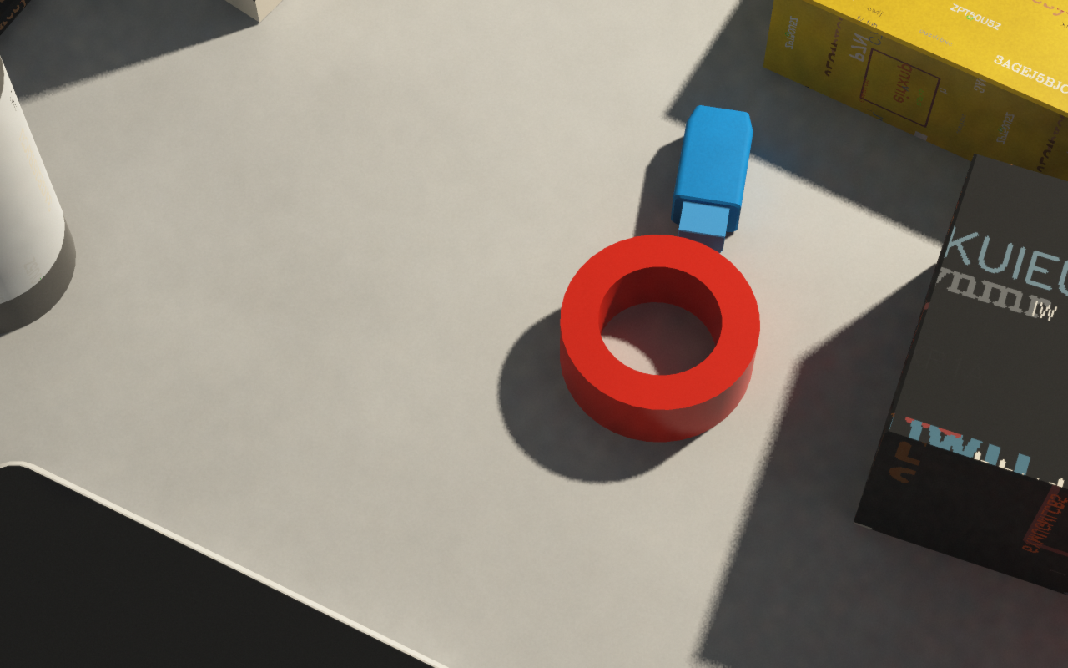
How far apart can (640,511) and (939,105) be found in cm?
14.1

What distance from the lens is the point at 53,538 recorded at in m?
0.497

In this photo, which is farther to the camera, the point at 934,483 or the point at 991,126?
the point at 991,126

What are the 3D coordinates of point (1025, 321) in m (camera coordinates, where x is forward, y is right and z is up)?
(0.473, 0.117, 0.003)

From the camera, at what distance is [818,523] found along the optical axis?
1.662 feet

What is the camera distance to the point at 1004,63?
0.529m

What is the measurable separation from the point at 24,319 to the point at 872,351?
226 millimetres

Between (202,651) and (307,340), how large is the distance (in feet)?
0.304

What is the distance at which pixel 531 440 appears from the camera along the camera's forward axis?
1.700 feet

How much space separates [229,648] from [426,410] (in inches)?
3.25

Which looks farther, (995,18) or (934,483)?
(995,18)

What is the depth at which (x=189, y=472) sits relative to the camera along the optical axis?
0.514 meters

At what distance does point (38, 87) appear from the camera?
1.877 ft

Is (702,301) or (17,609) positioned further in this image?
(702,301)

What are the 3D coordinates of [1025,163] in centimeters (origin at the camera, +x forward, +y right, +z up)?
(54.6, 13.5, 4.7)

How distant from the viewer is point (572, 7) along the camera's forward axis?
1.920 feet

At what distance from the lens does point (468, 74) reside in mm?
574
